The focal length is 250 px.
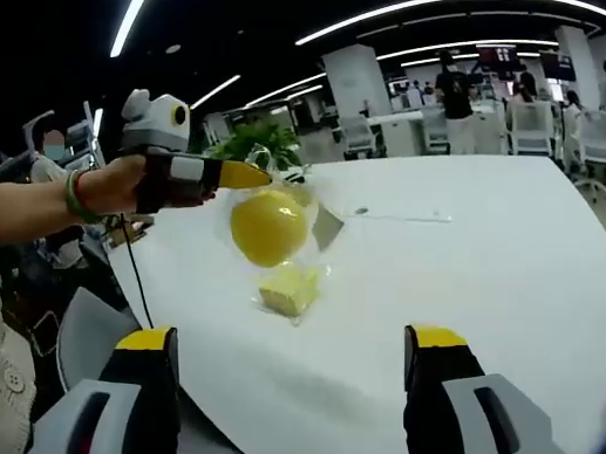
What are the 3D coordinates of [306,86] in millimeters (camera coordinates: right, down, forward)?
(118, -3339, 5184)

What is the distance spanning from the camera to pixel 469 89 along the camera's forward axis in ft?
6.557

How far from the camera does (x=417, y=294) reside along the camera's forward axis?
35.5 cm

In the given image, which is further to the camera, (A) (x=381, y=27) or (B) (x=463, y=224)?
(A) (x=381, y=27)

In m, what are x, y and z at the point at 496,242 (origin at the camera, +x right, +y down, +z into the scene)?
(0.385, 0.033, 0.381)

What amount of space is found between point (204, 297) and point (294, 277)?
0.766 feet

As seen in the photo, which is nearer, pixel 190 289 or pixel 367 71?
pixel 190 289

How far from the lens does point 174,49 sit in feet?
9.154

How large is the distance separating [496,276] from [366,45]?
20.640 ft

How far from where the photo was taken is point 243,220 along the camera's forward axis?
24.7 cm

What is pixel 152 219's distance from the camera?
1.420 meters

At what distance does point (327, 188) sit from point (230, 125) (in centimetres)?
512.6

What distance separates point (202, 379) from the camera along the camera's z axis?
0.301 m

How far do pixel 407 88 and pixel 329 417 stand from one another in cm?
627.8

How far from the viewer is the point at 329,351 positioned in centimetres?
31.0

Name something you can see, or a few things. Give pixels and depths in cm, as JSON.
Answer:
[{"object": "pale yellow block", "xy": [288, 290], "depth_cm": 39.4}, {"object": "white table", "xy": [477, 296], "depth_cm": 29.9}]

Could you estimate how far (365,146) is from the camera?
11.135 ft

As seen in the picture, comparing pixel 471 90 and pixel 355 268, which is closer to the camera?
pixel 355 268
